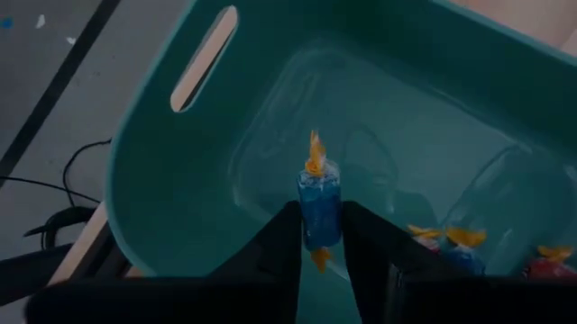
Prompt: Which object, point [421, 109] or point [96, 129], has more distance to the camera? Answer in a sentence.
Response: Point [96, 129] is farther.

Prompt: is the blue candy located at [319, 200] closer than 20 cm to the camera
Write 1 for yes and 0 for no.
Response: 1

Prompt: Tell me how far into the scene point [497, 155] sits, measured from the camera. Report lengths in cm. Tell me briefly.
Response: Roughly 14.9 cm.

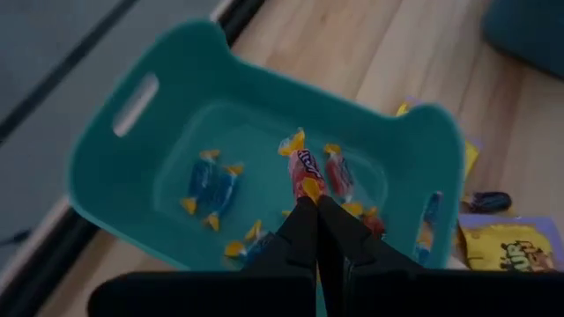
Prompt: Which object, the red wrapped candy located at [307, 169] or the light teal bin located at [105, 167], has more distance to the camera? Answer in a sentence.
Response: The light teal bin is farther.

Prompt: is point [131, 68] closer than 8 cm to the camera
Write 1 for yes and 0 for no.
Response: 0

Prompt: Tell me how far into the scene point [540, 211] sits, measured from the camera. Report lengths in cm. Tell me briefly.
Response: Roughly 23.5 cm.

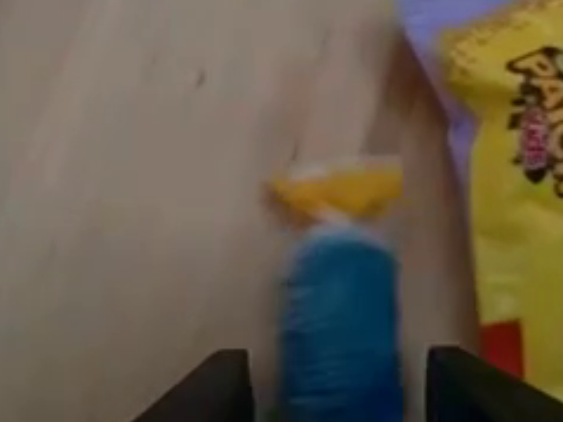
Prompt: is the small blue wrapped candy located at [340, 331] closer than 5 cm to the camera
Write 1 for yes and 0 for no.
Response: 0

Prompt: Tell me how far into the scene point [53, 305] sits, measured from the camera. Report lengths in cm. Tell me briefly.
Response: Roughly 10.3 cm.

